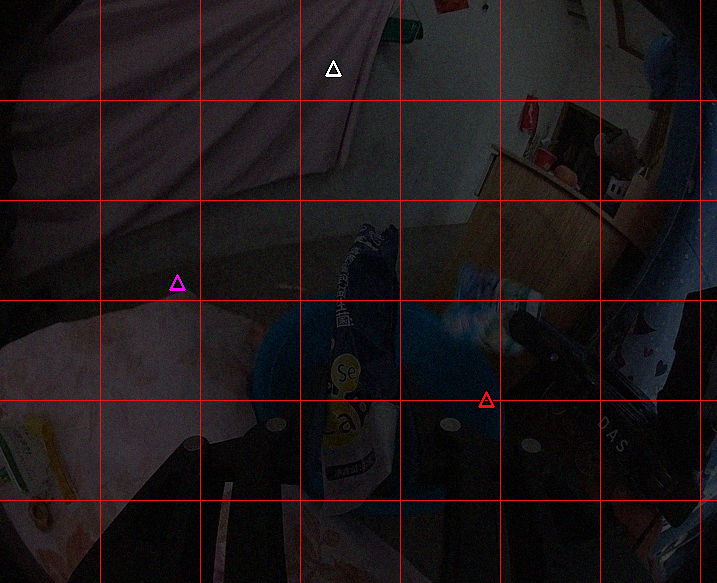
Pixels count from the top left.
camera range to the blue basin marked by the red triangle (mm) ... 281
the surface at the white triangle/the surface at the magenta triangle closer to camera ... surface at the white triangle
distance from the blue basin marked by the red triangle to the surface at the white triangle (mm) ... 1086
